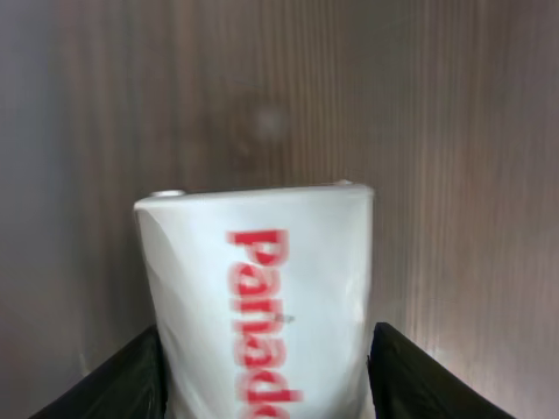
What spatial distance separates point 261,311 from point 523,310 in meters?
0.115

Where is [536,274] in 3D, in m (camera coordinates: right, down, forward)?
(0.094, 0.024, 0.139)

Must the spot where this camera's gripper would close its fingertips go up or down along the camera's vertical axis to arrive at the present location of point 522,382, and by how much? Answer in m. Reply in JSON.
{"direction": "down", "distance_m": 0.034}

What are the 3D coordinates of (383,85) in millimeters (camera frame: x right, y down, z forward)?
(32, -38, 115)

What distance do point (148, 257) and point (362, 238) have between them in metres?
0.046

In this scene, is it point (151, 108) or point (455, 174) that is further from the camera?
point (455, 174)

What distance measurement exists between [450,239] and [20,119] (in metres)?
0.136

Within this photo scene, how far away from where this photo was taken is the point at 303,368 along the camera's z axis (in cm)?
8.1

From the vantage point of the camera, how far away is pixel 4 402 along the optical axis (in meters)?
0.113

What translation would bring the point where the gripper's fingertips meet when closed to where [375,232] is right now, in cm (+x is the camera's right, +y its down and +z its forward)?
(3.4, -2.6, 2.9)

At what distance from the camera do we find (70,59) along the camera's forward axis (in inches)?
3.92

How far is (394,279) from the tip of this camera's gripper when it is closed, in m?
0.055

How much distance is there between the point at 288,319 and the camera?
8.0 cm

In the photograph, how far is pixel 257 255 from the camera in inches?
3.02

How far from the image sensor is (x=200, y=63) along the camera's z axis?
0.344 feet

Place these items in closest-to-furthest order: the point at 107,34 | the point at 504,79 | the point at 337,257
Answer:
the point at 337,257 → the point at 107,34 → the point at 504,79

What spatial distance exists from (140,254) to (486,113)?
11.8 centimetres

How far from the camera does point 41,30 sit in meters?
0.096

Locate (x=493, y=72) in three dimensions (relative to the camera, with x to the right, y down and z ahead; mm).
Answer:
(68, -44, 121)

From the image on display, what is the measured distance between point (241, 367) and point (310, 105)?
0.074m

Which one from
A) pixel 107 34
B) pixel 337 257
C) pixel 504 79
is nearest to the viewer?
pixel 337 257

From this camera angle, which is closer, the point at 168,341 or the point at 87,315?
the point at 168,341

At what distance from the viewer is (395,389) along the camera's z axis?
0.078 metres

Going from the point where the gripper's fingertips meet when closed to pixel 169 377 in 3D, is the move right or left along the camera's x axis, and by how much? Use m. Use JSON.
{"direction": "left", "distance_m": 0.022}

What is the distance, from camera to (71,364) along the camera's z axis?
0.115m

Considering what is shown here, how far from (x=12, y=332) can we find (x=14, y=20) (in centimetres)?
8.7

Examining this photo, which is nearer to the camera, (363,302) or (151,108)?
(363,302)
